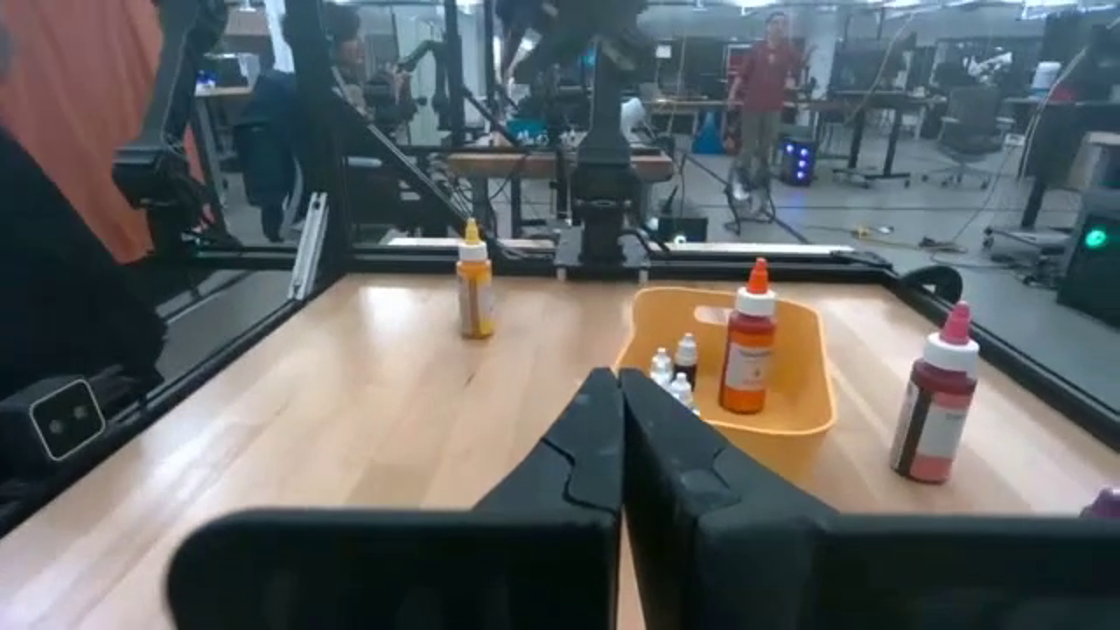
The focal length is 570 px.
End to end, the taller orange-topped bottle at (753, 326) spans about 118 millimeters.
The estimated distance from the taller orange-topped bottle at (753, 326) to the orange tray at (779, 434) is 145 millimeters.
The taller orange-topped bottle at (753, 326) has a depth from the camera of 414 millimeters.
